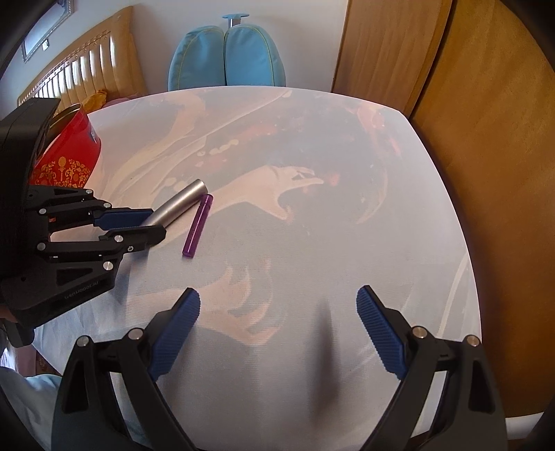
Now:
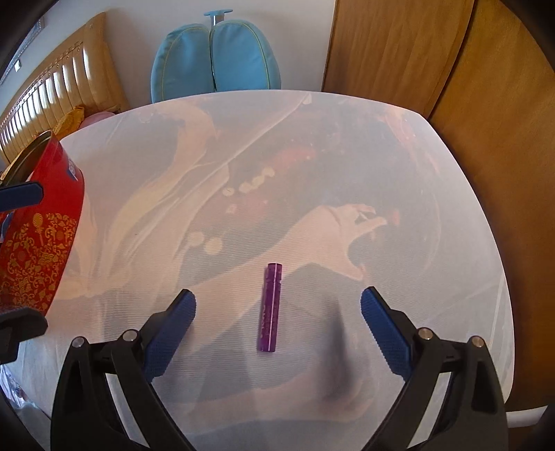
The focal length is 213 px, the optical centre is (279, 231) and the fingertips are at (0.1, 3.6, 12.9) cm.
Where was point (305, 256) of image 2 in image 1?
[241, 196]
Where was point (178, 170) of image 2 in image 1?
[171, 139]
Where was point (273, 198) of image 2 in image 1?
[231, 158]
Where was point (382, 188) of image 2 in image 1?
[328, 158]
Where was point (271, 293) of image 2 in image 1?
[200, 213]
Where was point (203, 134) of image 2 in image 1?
[195, 115]
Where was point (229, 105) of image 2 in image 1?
[221, 96]
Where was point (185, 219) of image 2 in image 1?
[166, 169]
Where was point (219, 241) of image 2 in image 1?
[184, 183]
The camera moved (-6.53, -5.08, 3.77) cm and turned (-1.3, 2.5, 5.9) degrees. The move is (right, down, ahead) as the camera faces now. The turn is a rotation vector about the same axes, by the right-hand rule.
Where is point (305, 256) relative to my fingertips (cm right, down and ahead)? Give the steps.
Match in image 1: (241, 196)
Lens distortion: small
Without the rotation = (241, 196) rotated by (1.3, -2.5, -5.9) degrees = (227, 195)
Shift in x = 227 - 305 = -78 px
Pixels from centre = 227 - 279 = -52 px
Depth = (focal length · move right - pixels from centre · move ahead) / shift = (213 · (-6.53) - (-52) · 3.77) / (-78) = (-1390.89 - (-196.04)) / (-78) = -1194.85 / (-78) = 15.3 cm
Right of the camera = (x - centre x) · depth / focal length = (305 - 279) · 15.3 / 213 = 1.9 cm
Down from the camera = (y - centre y) · depth / focal length = (256 - 231) · 15.3 / 213 = 1.8 cm
From the fingertips = (right, down, depth) - fingertips = (1.9, 1.8, 15.3) - (0.1, 3.6, 12.9) = (1.8, -1.8, 2.4) cm
Between the fingers? no
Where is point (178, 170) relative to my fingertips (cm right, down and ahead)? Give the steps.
Match in image 1: (171, 139)
Lens distortion: too large to triangulate
Depth ≈ 19.1 cm
Right of the camera ≈ -10.2 cm
Down from the camera ≈ -6.1 cm
From the fingertips = (right, down, depth) - fingertips = (-10.2, -6.1, 19.1) - (0.1, 3.6, 12.9) = (-10.3, -9.7, 6.2) cm
Between the fingers? no
